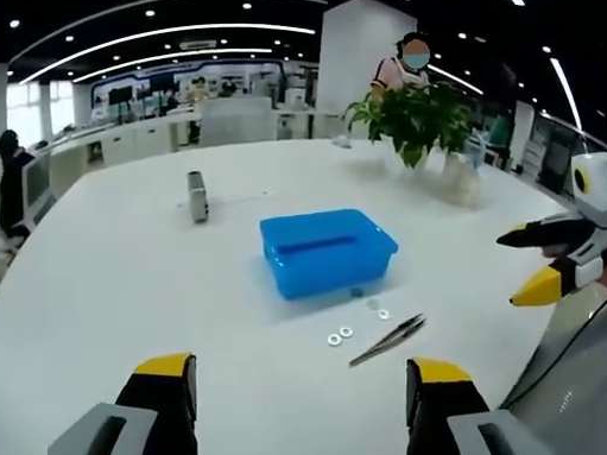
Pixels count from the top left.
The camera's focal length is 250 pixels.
> As seen in the photo, which lies farther from the camera: the spot at (285,359) or the spot at (251,56)?
(A) the spot at (285,359) (B) the spot at (251,56)
B
> What's the distance to the tweezers seen at (387,340) from the camera position?
(A) 0.255 metres (B) 0.137 metres
A
> Tell me the distance from the viewpoint to the spot at (340,143).
(A) 1.851 metres (B) 1.082 metres (C) 0.633 metres (D) 0.370 metres
B
> Which is farther out, the spot at (334,94) or the spot at (196,355)?
(A) the spot at (196,355) (B) the spot at (334,94)
B
